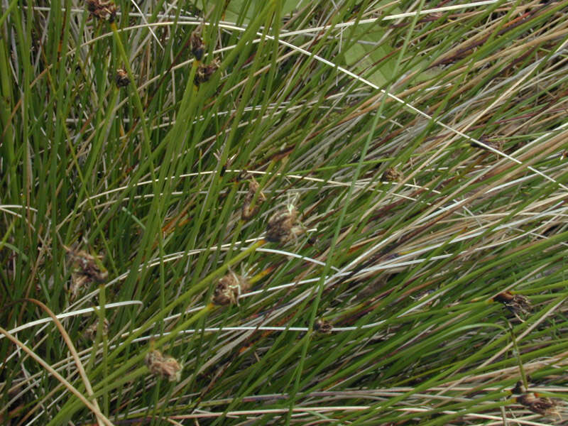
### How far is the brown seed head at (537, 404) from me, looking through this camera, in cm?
32.4 centimetres

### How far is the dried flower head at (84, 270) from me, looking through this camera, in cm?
26.7 centimetres

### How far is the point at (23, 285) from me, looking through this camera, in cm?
39.9 centimetres

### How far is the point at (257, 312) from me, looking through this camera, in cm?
43.5 centimetres

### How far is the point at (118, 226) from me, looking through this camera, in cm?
42.8 centimetres

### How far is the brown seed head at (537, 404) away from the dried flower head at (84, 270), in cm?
17.8 centimetres

